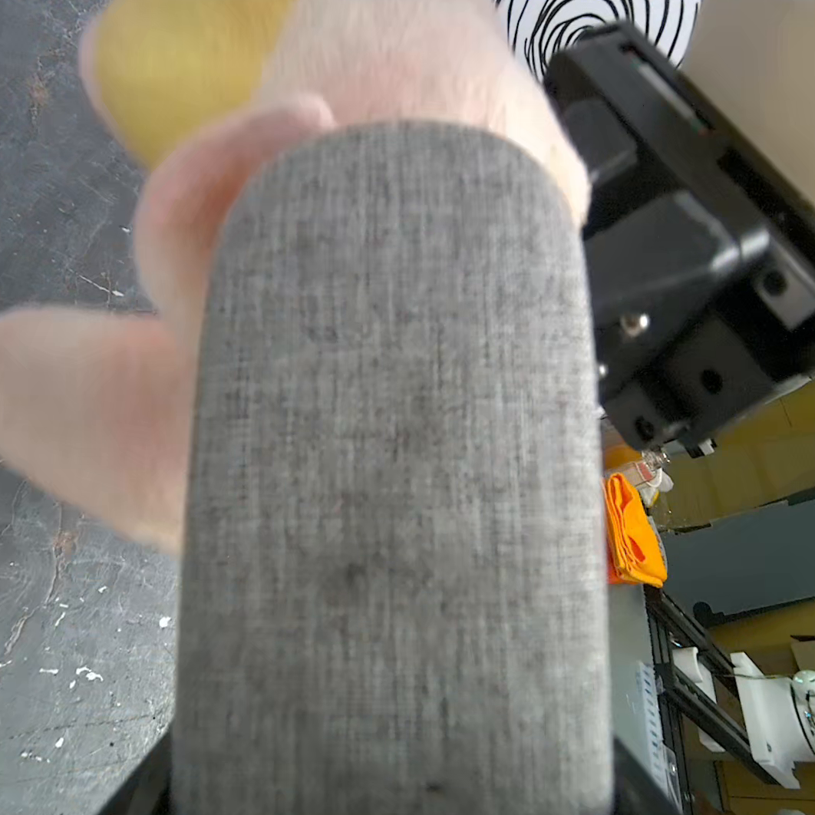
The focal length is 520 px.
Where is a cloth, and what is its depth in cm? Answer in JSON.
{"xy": [394, 699], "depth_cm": 6.4}
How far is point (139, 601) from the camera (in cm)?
26.9
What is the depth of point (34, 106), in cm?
32.5
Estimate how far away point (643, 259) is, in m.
0.109
